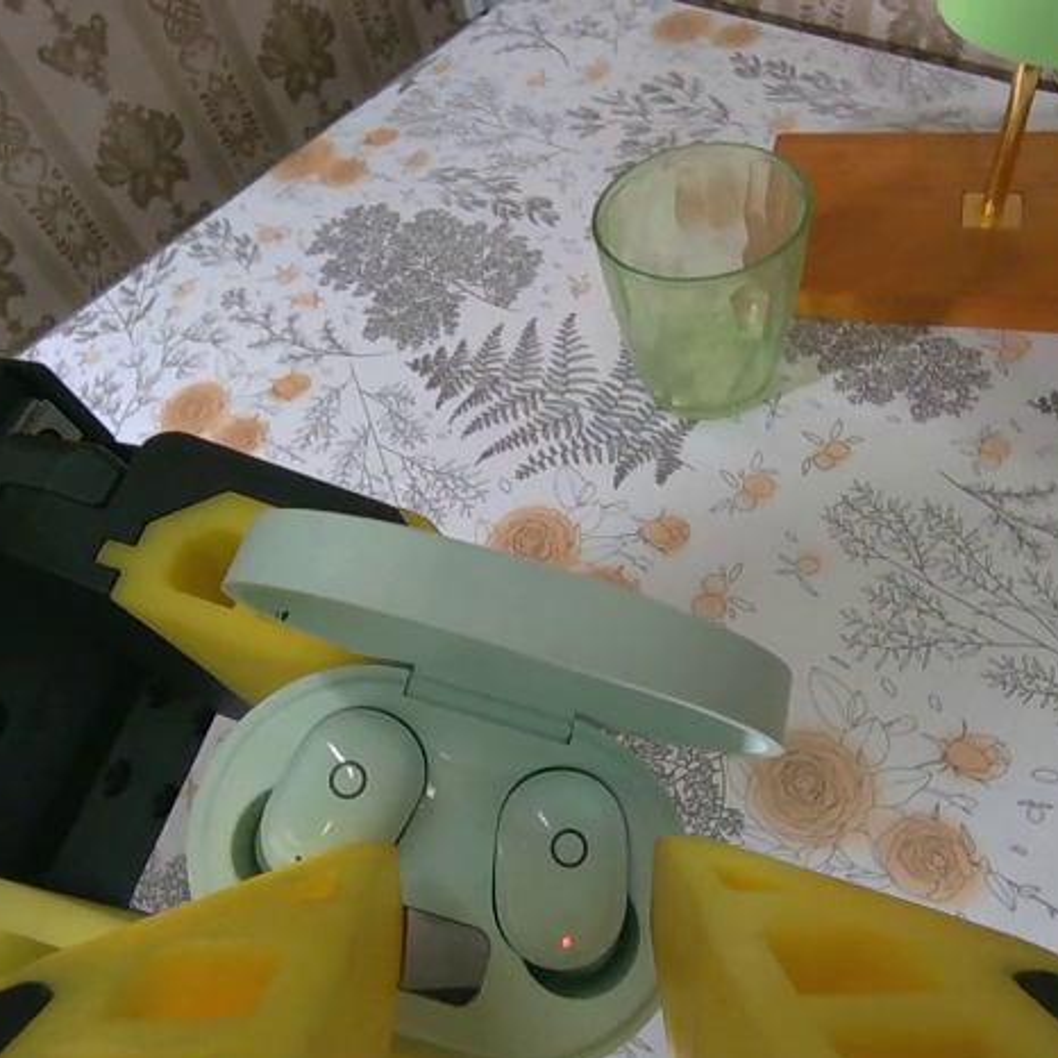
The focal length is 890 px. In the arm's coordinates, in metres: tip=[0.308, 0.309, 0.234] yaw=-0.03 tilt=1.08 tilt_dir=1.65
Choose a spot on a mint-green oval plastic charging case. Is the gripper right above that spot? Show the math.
Mint-green oval plastic charging case: pixel (525, 659)
Where the gripper would land: (536, 894)
Error right in the image ≈ 0.005 m
Error up in the image ≈ 0.013 m
Image right, in the arm's axes = (cos(yaw), sin(yaw)) = (cos(-0.03), sin(-0.03)) = (1.000, -0.030)
Image up, in the arm's axes = (-sin(yaw), cos(yaw)) = (0.030, 1.000)
Move = error right × image right + error up × image up = 0.005 × (1.000, -0.030) + 0.013 × (0.030, 1.000) = (0.005, 0.013) m
Target = tip + move = (0.308, 0.309) + (0.005, 0.013) = (0.313, 0.322) m
Length of the move = √(0.005² + 0.013²) = 0.014 m
Lined up (within 0.02 m)? 0.014 < 0.02, so yes
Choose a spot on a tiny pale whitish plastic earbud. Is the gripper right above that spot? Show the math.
Tiny pale whitish plastic earbud: pixel (355, 782)
Where the gripper would land: (536, 894)
Error right in the image ≈ -0.018 m
Error up in the image ≈ 0.010 m
Image right, in the arm's axes = (cos(yaw), sin(yaw)) = (cos(-0.03), sin(-0.03)) = (1.000, -0.030)
Image up, in the arm's axes = (-sin(yaw), cos(yaw)) = (0.030, 1.000)
Move = error right × image right + error up × image up = -0.018 × (1.000, -0.030) + 0.010 × (0.030, 1.000) = (-0.018, 0.011) m
Target = tip + move = (0.308, 0.309) + (-0.018, 0.011) = (0.290, 0.320) m
Length of the move = √((-0.018)² + 0.011²) = 0.021 m
Lined up (within 0.02 m)? 0.021 ≥ 0.02, so no
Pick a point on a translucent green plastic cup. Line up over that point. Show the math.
Translucent green plastic cup: pixel (698, 225)
Where the gripper would land: (536, 894)
Error right in the image ≈ 0.054 m
Error up in the image ≈ 0.305 m
Image right, in the arm's axes = (cos(yaw), sin(yaw)) = (cos(-0.03), sin(-0.03)) = (1.000, -0.030)
Image up, in the arm's axes = (-sin(yaw), cos(yaw)) = (0.030, 1.000)
Move = error right × image right + error up × image up = 0.054 × (1.000, -0.030) + 0.305 × (0.030, 1.000) = (0.063, 0.303) m
Target = tip + move = (0.308, 0.309) + (0.063, 0.303) = (0.371, 0.612) m
Length of the move = √(0.063² + 0.303²) = 0.309 m
Lined up to begin with (within 0.02 m)? 0.309 ≥ 0.02, so no
